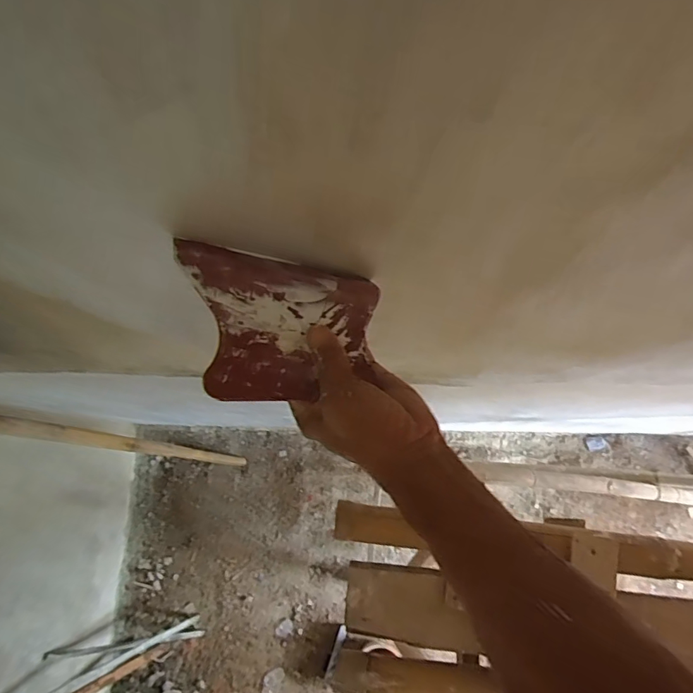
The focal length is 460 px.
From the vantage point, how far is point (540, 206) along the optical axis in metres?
0.293

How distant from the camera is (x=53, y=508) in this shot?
1.875 metres

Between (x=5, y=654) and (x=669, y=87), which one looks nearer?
(x=669, y=87)

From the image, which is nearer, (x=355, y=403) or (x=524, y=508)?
(x=355, y=403)

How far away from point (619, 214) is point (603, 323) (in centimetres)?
27.2

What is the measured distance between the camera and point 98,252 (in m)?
0.380

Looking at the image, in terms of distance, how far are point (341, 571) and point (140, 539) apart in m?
1.118

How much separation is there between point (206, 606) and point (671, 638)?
2.313 meters

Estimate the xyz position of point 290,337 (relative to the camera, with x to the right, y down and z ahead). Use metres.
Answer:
(-0.042, -0.007, 0.338)

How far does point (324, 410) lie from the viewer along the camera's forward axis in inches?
12.19

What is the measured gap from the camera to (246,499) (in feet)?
8.738

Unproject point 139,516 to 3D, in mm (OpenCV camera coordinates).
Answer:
(-1148, 944, 2523)

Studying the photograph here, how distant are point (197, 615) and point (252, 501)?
631mm

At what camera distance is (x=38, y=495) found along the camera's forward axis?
1.765m

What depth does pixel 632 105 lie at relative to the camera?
0.684ft

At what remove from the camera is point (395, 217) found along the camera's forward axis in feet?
1.021

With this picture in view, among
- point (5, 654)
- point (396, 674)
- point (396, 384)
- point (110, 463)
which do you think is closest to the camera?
point (396, 384)

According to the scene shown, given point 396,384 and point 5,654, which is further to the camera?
point 5,654

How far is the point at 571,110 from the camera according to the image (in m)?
0.212

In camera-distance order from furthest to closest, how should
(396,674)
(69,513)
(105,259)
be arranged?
(69,513)
(396,674)
(105,259)

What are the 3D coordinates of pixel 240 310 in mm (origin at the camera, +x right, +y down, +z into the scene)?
(-76, -26, 327)

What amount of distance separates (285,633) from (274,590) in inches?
8.47

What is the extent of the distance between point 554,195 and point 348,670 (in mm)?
798
